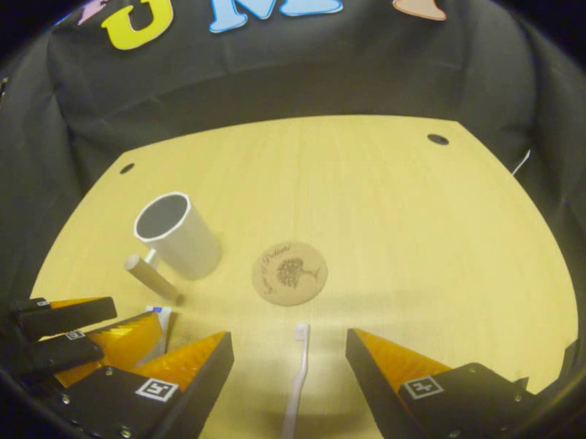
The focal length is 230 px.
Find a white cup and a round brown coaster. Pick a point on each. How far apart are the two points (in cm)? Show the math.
White cup: pixel (193, 249), depth ≈ 25.7 cm
Round brown coaster: pixel (290, 267), depth ≈ 29.2 cm
Difference in the image plane ≈ 11.7 cm
Depth difference = 29.2 − 25.7 = 3.5 cm
Straight-line distance = √(difference in the image plane² + depth difference²) = √(11.7² + 3.5²) = 12.2 cm
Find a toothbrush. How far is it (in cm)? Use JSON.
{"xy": [303, 328], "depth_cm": 23.8}
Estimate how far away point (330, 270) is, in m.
0.285
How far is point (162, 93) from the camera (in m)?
0.554
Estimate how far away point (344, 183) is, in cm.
39.6
